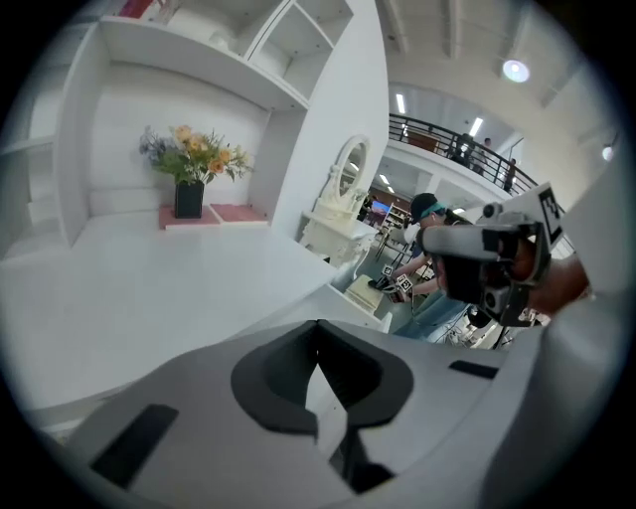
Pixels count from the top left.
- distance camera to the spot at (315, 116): 29.3 in
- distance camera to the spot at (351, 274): 79.9 in
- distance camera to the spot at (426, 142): 119.6 in
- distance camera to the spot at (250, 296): 11.1 in
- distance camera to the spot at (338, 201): 56.4 in
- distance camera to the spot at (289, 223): 44.1 in
